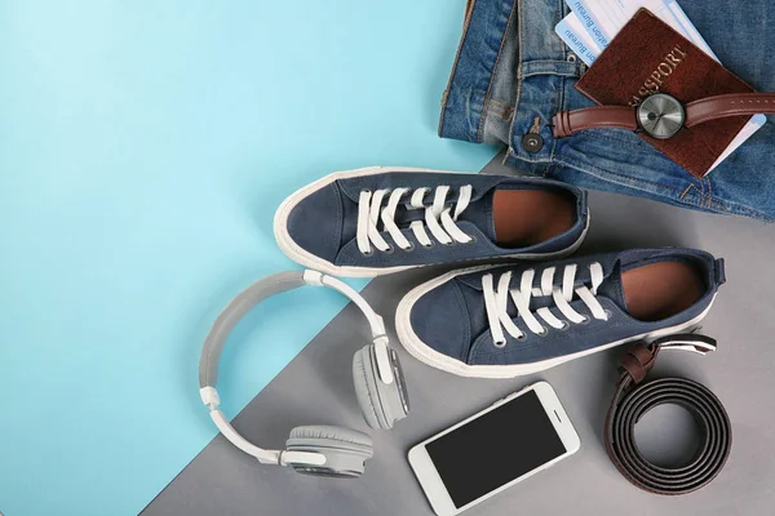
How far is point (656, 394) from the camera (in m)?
0.778
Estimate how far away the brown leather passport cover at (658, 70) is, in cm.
75.0
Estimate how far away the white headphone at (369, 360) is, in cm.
71.2
